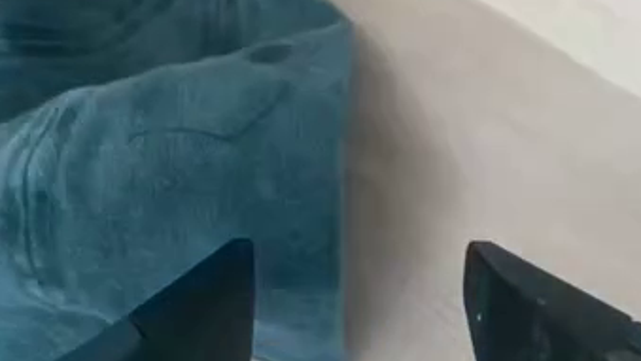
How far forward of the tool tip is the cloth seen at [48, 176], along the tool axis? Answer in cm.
2.1
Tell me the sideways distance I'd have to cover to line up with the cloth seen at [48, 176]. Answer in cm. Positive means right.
-6.4
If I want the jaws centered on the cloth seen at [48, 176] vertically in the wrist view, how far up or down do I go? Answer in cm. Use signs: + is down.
-1.2
